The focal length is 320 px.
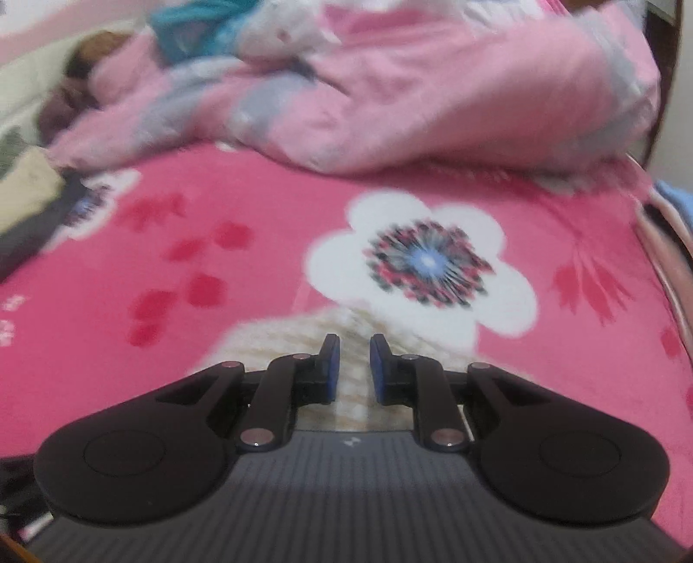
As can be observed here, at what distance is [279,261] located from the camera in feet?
1.146

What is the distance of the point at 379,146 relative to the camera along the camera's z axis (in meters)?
0.406

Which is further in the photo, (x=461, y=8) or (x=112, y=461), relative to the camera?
(x=461, y=8)

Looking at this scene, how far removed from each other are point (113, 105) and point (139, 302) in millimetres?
732

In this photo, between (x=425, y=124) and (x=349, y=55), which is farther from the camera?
(x=349, y=55)

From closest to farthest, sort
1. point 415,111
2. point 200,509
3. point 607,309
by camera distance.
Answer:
point 200,509 < point 607,309 < point 415,111

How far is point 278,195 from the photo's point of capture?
1.424 ft

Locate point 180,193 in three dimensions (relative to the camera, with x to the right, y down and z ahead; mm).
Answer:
(-275, -125, 455)

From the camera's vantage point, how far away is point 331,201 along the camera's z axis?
42.0 cm

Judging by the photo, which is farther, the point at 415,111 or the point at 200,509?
the point at 415,111

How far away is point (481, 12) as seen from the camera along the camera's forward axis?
37.8cm

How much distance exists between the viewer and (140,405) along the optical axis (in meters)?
0.060

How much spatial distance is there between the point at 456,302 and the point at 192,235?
0.328 m

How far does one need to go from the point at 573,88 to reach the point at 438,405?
16.77 inches

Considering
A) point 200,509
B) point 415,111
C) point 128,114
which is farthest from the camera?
point 128,114

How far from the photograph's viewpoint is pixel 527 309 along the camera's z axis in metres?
0.291

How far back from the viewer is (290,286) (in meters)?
0.324

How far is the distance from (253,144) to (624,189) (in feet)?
2.458

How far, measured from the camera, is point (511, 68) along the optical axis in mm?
289

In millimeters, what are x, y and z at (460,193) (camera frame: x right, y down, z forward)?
(152, -110, 428)

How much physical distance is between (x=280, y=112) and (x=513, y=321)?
47.5cm

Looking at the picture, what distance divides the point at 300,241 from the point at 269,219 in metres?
0.063

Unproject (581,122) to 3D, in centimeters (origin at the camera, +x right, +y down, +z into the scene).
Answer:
(32.4, -21.2, 33.5)
